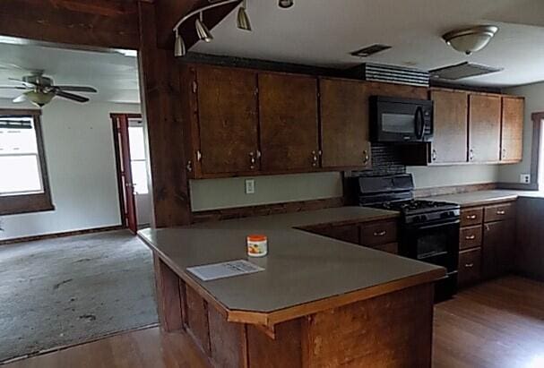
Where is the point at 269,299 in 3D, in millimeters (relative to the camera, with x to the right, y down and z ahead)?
(-10, 409, 1307)

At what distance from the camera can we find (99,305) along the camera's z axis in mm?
3527

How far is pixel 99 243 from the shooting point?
19.7ft

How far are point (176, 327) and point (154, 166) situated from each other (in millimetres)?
1258

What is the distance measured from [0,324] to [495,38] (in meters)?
4.65

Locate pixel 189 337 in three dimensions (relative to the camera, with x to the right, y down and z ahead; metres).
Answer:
(-0.61, 1.13, 2.73)

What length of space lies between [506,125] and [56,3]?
187 inches

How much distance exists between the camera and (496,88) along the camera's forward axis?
494 cm

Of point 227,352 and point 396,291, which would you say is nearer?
point 396,291

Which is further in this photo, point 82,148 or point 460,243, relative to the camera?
point 82,148

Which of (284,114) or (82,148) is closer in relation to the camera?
(284,114)

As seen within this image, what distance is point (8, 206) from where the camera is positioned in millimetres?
6246

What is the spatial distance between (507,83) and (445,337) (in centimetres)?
349

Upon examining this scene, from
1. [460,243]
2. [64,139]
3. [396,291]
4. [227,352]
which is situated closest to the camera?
[396,291]

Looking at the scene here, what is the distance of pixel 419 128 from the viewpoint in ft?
12.1

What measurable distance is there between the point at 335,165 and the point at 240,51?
4.17 ft

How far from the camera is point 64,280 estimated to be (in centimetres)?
432

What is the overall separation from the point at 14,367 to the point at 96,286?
1578 mm

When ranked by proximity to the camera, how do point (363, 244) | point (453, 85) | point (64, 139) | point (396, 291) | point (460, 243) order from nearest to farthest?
point (396, 291) → point (363, 244) → point (460, 243) → point (453, 85) → point (64, 139)

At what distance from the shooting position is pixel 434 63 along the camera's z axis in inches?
139

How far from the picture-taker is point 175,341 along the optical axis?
2.70 m

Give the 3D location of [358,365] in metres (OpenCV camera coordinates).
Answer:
(0.36, 0.76, 1.54)

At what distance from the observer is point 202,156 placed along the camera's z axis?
2750 millimetres
